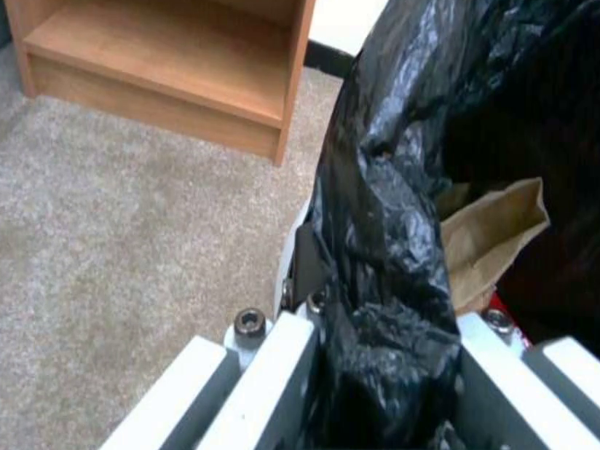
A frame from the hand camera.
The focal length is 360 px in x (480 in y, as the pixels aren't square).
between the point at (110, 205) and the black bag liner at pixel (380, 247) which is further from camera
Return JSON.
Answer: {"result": "point at (110, 205)"}
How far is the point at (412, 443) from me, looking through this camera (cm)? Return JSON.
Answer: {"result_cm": 8.0}
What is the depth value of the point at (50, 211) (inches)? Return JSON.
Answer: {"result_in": 17.5}
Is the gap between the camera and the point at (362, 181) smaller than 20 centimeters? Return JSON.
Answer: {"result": true}
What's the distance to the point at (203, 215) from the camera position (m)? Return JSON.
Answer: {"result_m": 0.507}
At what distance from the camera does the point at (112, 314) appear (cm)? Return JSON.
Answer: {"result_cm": 39.3}
